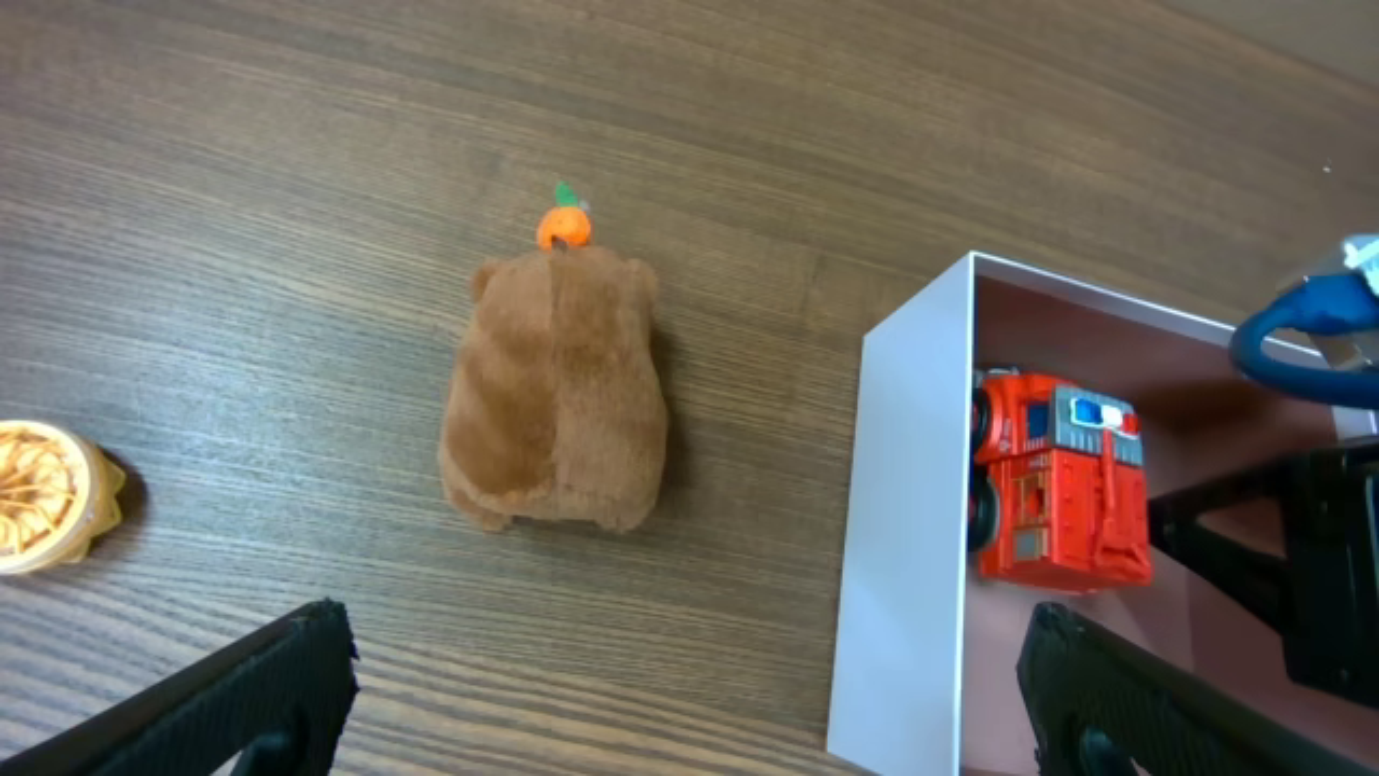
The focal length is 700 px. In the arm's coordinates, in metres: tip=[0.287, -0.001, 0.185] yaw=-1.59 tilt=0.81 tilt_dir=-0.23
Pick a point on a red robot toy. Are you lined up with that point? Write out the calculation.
Red robot toy: pixel (1061, 507)
Spot straight below the gripper: (577, 630)
Error right in the image ~ 0.168 m
Error up in the image ~ 0.044 m
Image right, in the arm's axes = (cos(yaw), sin(yaw)) = (cos(-1.59), sin(-1.59)) = (-0.019, -1.000)
Image up, in the arm's axes = (-sin(yaw), cos(yaw)) = (1.000, -0.019)
Move = error right * image right + error up * image up = 0.168 * (-0.019, -1.000) + 0.044 * (1.000, -0.019) = (0.041, -0.169) m
New position = tip + move = (0.287, -0.001) + (0.041, -0.169) = (0.328, -0.170) m
Distance to move = sqrt(0.041**2 + (-0.169)**2) = 0.174 m
Lined up (within 0.02 m)? 0.174 >= 0.02, so no
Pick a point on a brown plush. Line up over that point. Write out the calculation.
Brown plush: pixel (552, 434)
Spot straight below the gripper: (577, 630)
Error right in the image ~ -0.017 m
Error up in the image ~ 0.059 m
Image right, in the arm's axes = (cos(yaw), sin(yaw)) = (cos(-1.59), sin(-1.59)) = (-0.019, -1.000)
Image up, in the arm's axes = (-sin(yaw), cos(yaw)) = (1.000, -0.019)
Move = error right * image right + error up * image up = -0.017 * (-0.019, -1.000) + 0.059 * (1.000, -0.019) = (0.059, 0.016) m
New position = tip + move = (0.287, -0.001) + (0.059, 0.016) = (0.346, 0.015) m
Distance to move = sqrt(0.059**2 + 0.016**2) = 0.061 m
Lined up to begin with (within 0.02 m)? 0.061 >= 0.02, so no
